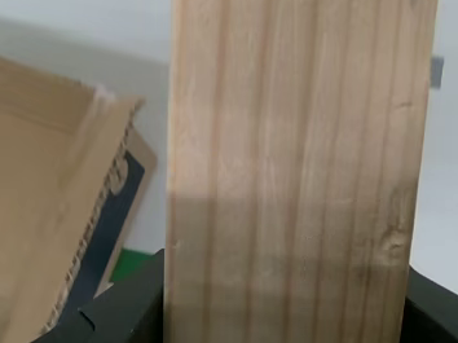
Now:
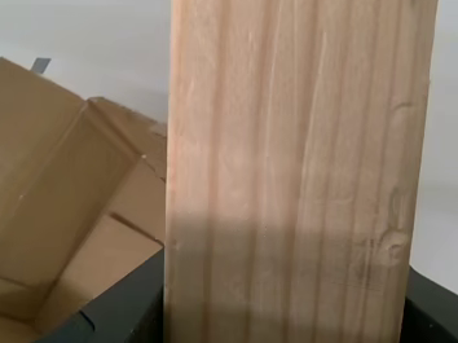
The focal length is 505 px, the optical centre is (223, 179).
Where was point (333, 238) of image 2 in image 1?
moved
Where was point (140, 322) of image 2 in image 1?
on the gripper
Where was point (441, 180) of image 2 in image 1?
hidden
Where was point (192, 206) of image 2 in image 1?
moved
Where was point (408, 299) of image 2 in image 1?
on the gripper
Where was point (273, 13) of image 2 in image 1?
moved
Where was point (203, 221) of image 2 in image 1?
moved
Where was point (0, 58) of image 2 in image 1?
out of view
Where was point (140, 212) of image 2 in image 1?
out of view
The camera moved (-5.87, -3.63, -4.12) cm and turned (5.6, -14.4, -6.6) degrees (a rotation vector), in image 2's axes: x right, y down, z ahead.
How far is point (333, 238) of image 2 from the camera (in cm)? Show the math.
In image 1: it moved, so can't triangulate
Estimated depth: about 7.3 cm
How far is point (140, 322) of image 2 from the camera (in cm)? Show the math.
In image 1: it moves with the camera, so can't triangulate
Estimated depth: about 7.2 cm
